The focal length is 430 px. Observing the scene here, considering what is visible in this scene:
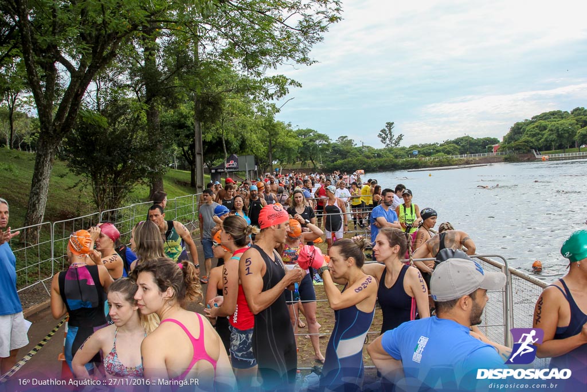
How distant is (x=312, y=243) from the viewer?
899cm

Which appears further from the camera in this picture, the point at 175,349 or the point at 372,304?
the point at 372,304

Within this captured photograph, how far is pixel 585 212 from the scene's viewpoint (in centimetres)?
2483

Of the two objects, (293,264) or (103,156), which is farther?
(103,156)

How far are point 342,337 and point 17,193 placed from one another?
15259mm

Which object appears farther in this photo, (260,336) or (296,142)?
(296,142)

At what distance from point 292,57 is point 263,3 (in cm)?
293

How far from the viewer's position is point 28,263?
30.0 feet

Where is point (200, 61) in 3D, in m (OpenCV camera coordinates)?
(-3.26, -4.71, 15.04)

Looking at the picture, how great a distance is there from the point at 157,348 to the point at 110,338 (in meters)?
0.92

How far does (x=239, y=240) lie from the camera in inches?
157

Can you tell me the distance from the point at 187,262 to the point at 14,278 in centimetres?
260

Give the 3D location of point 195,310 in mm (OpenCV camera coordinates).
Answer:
(-1577, 1850, 6934)

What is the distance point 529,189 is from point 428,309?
4444 cm

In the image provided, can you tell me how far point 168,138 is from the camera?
1438cm

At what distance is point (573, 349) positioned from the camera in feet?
8.98

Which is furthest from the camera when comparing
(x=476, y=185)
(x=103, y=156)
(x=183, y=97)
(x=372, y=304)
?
(x=476, y=185)

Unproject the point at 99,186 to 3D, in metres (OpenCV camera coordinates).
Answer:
(-5.91, -0.28, 13.09)

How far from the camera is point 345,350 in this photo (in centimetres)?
321

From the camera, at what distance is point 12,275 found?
173 inches

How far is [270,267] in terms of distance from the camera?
138 inches

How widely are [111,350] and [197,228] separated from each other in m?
13.5

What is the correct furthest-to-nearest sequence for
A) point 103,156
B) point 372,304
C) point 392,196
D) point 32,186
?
point 103,156, point 32,186, point 392,196, point 372,304
